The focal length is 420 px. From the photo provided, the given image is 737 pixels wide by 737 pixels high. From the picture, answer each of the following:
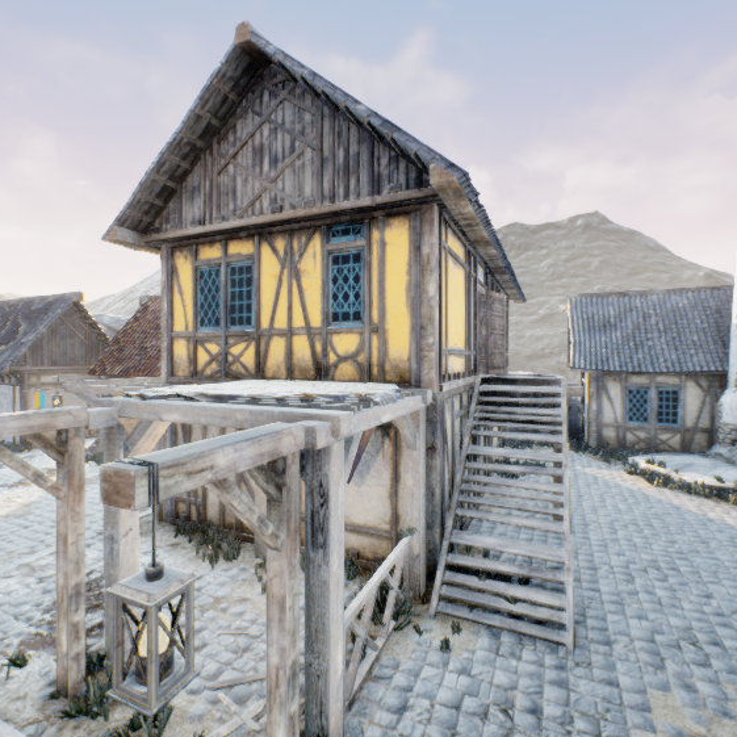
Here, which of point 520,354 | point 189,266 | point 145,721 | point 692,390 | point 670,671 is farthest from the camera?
point 520,354

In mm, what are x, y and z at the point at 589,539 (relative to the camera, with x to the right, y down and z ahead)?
(4266, 3284, 8355)

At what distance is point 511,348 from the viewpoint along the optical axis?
5686 centimetres

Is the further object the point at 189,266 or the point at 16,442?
the point at 16,442

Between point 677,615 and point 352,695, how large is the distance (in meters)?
4.65

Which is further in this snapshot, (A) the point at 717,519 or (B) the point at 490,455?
(A) the point at 717,519

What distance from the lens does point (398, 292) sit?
22.0 ft

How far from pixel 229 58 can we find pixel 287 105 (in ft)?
3.76

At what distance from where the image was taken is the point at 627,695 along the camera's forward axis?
4.57 m

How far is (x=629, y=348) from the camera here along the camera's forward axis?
15331 millimetres

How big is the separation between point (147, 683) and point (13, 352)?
59.2ft

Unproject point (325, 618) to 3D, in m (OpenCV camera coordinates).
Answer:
(-0.38, 2.18, 3.75)

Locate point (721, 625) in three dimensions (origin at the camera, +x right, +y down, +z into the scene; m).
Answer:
(4.64, 3.37, 5.75)

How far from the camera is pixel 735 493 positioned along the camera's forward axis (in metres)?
10.4

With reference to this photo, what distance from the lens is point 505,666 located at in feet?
16.2

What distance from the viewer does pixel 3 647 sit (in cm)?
513

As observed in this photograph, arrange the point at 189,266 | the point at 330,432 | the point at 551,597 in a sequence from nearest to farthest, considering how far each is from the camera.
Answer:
1. the point at 330,432
2. the point at 551,597
3. the point at 189,266

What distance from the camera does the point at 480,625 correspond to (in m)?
5.68

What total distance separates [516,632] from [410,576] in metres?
1.55

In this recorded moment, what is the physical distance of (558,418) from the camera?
26.7 feet

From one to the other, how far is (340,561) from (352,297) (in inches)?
169

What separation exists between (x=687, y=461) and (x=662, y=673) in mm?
9888
